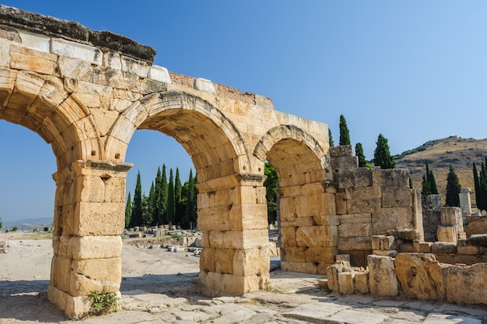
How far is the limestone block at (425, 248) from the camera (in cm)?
800.8
